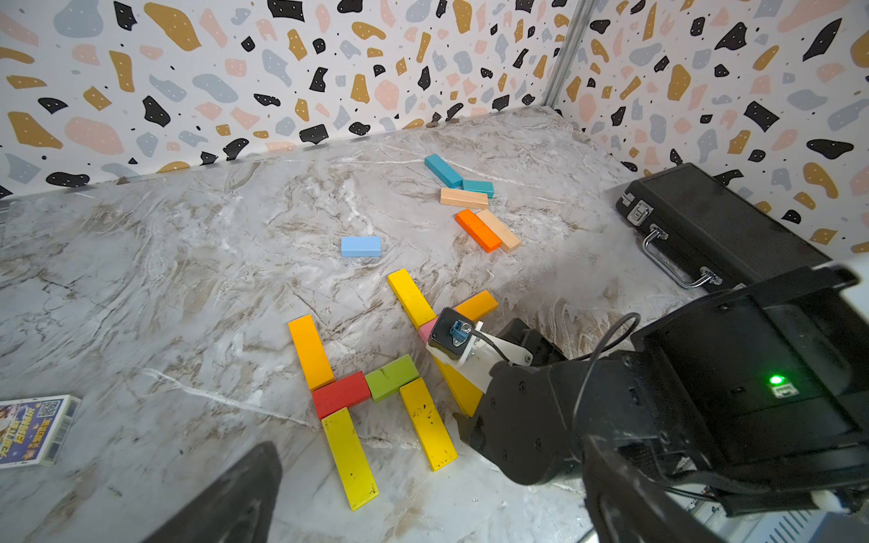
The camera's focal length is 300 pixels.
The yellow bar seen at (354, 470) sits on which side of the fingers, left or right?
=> Left, no doubt.
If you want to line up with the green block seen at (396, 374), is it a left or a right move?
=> Pretty sure it's left.
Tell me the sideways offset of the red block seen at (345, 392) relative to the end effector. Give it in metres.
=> About 0.095 metres left, I think.
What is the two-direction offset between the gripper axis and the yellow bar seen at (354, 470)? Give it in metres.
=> You'd move 0.075 metres left and 0.208 metres down.
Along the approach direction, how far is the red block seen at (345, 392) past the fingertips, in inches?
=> Approximately 7.6 inches.
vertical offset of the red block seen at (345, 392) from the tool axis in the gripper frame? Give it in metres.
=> Move 0.172 metres down.
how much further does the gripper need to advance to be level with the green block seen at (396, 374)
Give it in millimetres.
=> That'd be 216 millimetres.
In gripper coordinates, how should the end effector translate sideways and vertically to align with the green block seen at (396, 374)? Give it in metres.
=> Go 0.039 metres left and 0.168 metres down.
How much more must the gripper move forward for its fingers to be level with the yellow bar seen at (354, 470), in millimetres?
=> 132 millimetres forward.
